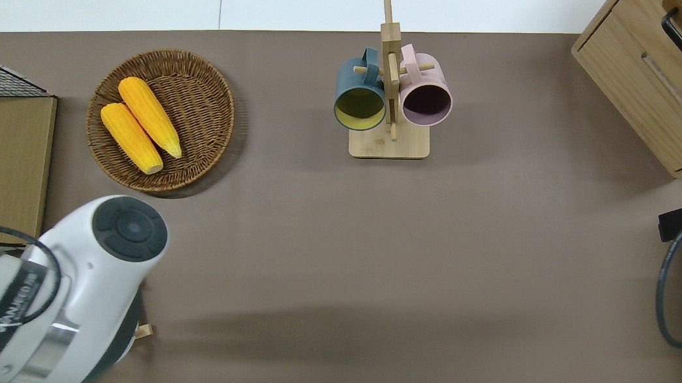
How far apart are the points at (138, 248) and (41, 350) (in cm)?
10.4
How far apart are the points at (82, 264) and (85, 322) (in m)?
0.050
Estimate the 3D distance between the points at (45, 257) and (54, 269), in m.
0.016
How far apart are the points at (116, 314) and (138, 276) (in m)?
0.037
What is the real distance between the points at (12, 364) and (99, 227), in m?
0.122
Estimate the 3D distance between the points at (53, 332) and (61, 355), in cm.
2.1
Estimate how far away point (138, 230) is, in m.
0.423
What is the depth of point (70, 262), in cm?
40.9
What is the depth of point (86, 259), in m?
0.397
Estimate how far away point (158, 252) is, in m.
0.434
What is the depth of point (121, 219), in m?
0.415
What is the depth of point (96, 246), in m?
0.393
